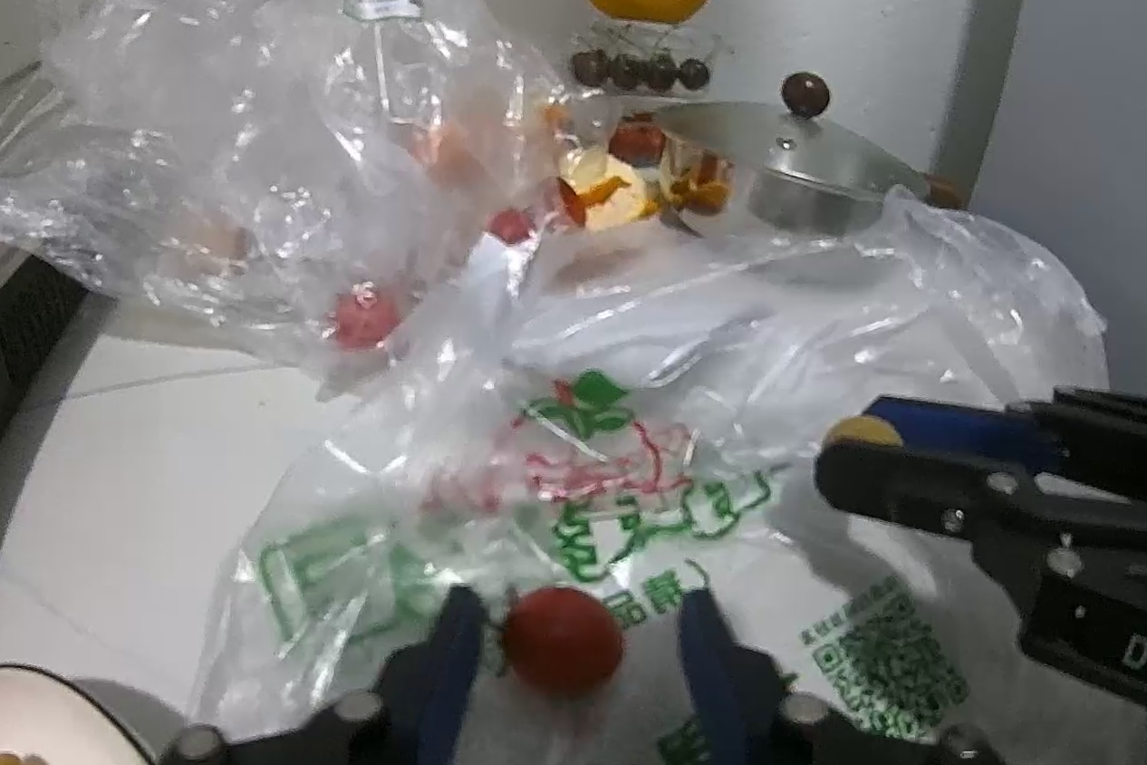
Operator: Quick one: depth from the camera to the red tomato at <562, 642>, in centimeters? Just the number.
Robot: 11.9
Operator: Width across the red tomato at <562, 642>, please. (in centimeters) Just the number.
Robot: 2.8
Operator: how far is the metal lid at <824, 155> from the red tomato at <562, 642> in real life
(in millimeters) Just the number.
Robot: 292
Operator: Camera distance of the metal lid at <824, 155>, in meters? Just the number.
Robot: 0.256
